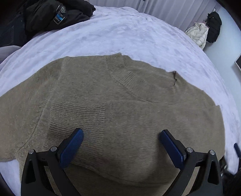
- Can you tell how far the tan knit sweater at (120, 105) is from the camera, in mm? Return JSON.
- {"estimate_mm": 118}
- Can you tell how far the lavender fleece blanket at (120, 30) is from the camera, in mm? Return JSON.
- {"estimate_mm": 231}
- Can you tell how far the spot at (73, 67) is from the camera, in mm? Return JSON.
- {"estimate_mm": 125}
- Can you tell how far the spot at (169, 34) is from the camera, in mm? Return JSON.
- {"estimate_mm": 386}
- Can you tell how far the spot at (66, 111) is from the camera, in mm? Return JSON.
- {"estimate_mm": 97}
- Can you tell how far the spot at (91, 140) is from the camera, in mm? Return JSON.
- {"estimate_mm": 92}
